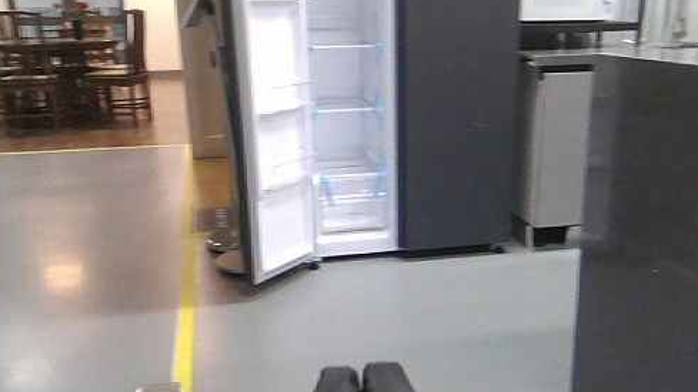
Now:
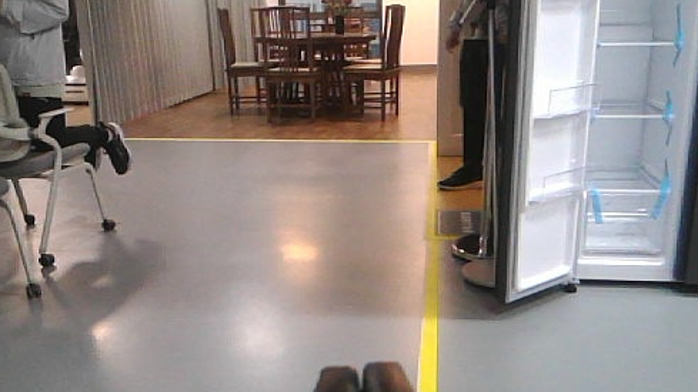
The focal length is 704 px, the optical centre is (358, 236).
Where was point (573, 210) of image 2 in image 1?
[305, 195]
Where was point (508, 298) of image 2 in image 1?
[256, 280]
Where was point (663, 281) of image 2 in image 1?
[390, 251]
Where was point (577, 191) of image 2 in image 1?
[307, 178]
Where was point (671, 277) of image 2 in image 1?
[396, 246]
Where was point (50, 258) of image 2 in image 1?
out of view
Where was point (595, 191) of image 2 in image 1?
[325, 177]
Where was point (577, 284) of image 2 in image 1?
[319, 261]
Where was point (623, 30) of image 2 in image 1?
[334, 34]
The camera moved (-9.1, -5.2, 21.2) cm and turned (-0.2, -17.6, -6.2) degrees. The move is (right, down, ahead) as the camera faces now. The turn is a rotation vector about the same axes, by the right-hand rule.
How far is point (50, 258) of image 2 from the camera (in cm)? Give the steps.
Match in image 1: out of view, so can't triangulate
Depth ≈ 296.1 cm
